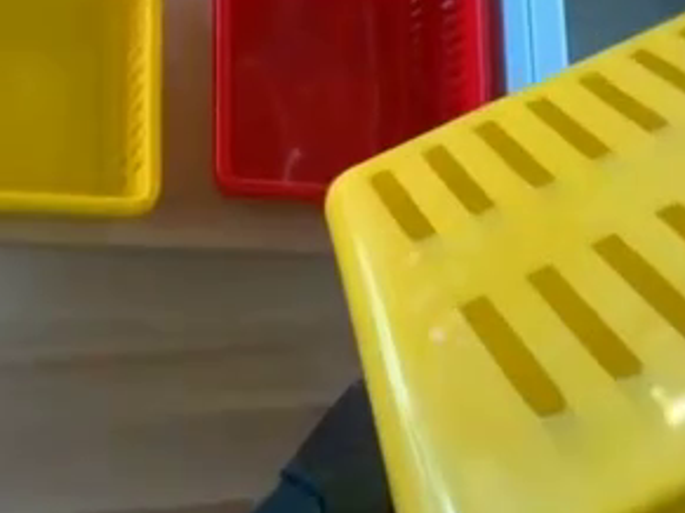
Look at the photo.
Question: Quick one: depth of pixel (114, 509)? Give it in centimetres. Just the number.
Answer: 34.4

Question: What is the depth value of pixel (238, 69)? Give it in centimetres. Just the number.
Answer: 37.3

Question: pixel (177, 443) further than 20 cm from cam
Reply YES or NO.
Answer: YES.

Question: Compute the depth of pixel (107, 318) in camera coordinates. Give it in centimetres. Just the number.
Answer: 35.7

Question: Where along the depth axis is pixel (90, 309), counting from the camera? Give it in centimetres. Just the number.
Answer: 35.5

